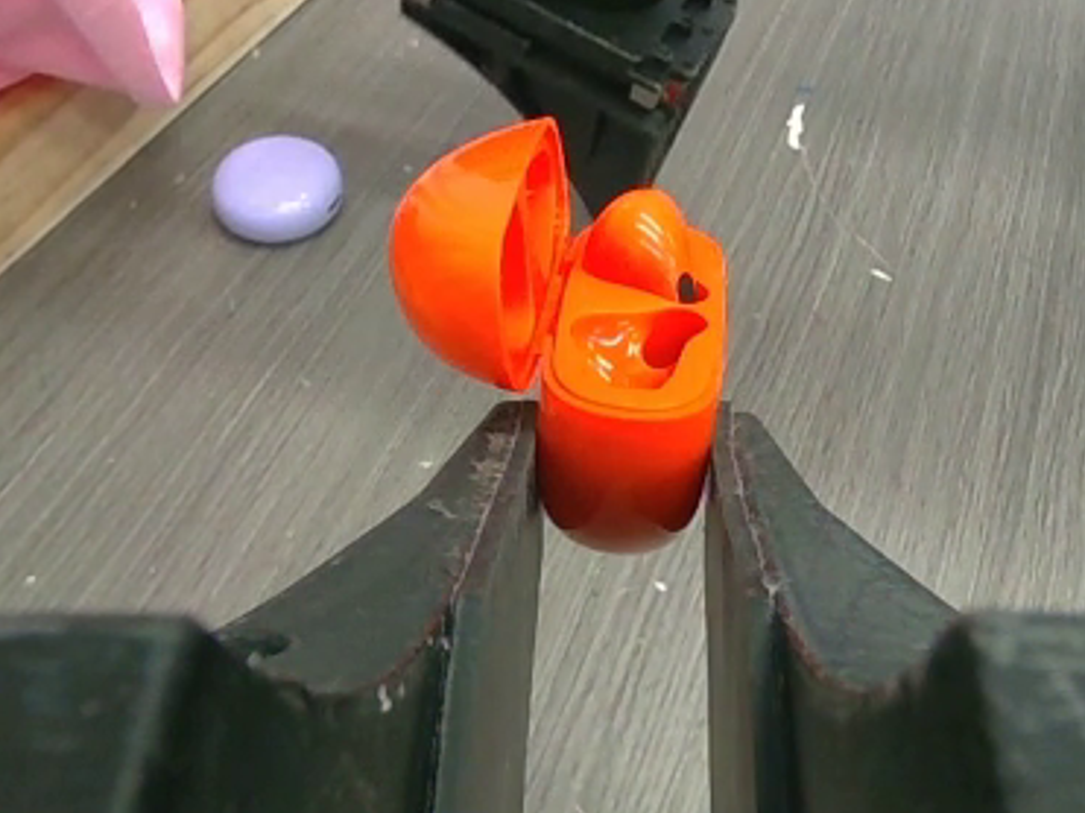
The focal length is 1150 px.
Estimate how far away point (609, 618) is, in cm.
33.9
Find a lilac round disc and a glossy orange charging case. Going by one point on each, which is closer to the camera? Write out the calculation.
Lilac round disc: at (273, 185), depth ≈ 43.0 cm
Glossy orange charging case: at (612, 311), depth ≈ 13.7 cm
Comparison: 13.7 < 43.0
Closer to the camera: glossy orange charging case
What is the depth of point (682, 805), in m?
0.304
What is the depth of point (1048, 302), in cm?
43.2
